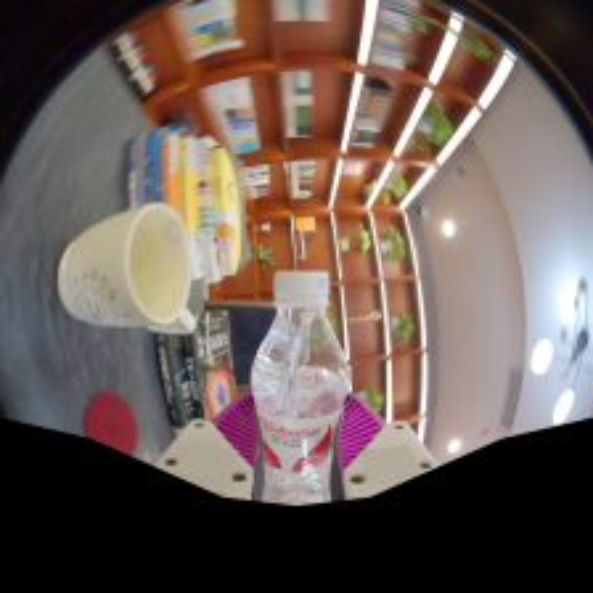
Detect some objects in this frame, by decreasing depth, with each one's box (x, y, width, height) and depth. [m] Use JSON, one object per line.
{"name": "green potted plant", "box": [254, 244, 21, 26], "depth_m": 2.357}
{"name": "green potted plant", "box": [349, 225, 22, 26], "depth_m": 2.310}
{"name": "green potted plant", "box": [381, 228, 27, 34], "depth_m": 2.240}
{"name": "green potted plant", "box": [392, 315, 24, 27], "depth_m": 2.167}
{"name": "green potted plant", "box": [355, 389, 29, 24], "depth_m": 2.029}
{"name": "book", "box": [344, 159, 21, 16], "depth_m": 1.752}
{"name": "green potted plant", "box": [408, 103, 45, 51], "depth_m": 1.024}
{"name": "book", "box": [193, 310, 43, 111], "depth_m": 0.378}
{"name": "cream mug", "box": [58, 204, 138, 130], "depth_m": 0.163}

